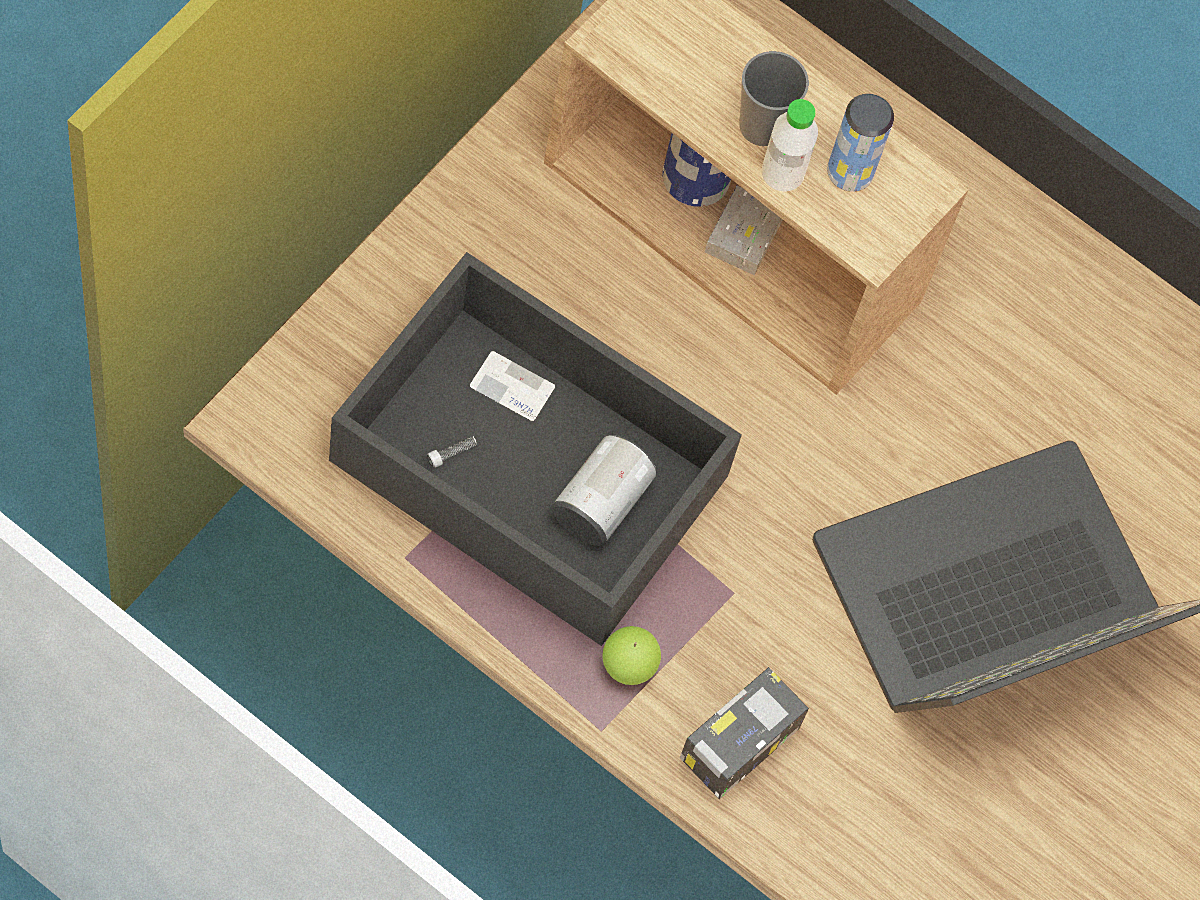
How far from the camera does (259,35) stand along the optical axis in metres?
3.625

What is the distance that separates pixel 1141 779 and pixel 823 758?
362 mm

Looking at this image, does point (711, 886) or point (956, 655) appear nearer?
point (956, 655)

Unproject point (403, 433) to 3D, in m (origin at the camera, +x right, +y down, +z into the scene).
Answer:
(-0.226, -0.019, 3.906)

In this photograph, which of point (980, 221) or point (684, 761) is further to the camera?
point (980, 221)

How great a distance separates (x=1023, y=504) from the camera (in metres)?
3.938

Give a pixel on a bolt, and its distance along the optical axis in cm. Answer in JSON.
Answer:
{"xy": [449, 452], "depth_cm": 388.8}

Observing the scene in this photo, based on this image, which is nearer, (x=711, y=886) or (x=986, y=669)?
(x=986, y=669)

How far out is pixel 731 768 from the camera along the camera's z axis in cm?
371.2

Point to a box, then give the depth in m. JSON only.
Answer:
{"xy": [743, 232], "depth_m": 4.011}

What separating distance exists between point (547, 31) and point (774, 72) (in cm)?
82.9

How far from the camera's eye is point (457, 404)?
3.928 meters

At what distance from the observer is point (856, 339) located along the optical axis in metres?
3.849

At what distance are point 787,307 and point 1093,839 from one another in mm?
721

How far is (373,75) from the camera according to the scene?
4.030 meters

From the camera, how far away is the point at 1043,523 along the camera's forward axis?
12.897ft

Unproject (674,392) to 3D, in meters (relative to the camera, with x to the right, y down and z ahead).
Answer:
(0.084, -0.065, 3.831)

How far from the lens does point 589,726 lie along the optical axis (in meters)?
3.789

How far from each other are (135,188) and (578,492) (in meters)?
0.610
